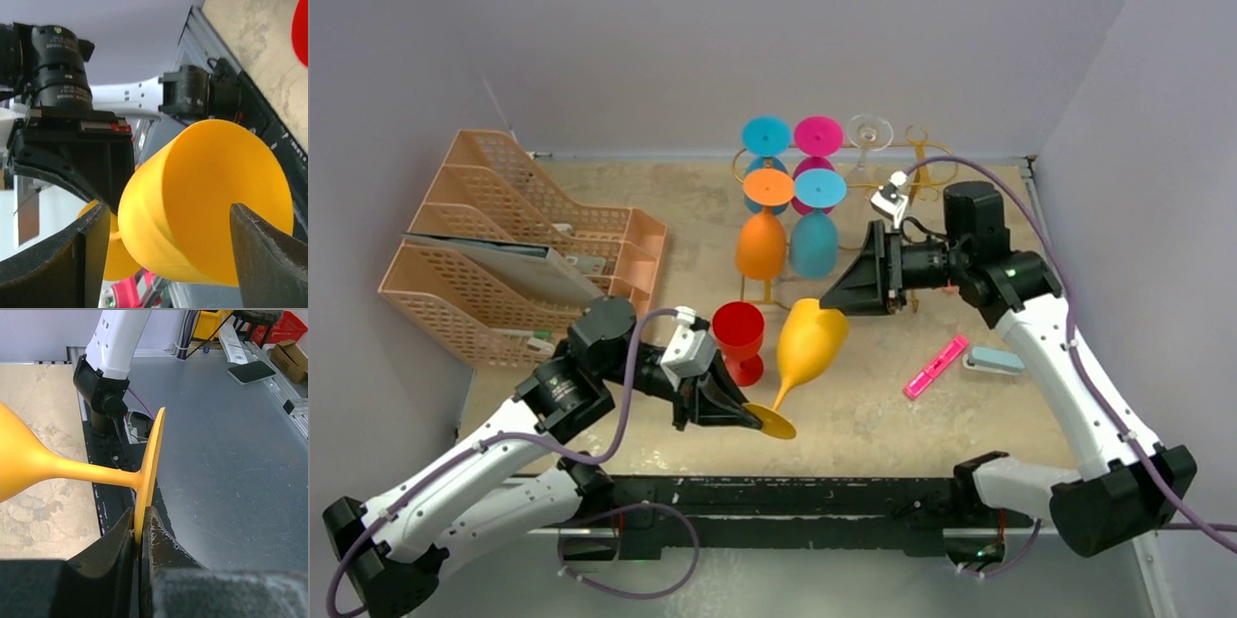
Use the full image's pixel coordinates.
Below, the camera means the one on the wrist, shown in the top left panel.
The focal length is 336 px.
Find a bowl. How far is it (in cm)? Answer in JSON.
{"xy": [202, 205], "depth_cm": 15.4}
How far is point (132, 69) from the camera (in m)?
0.854
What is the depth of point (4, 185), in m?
2.900
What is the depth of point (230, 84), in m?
0.600
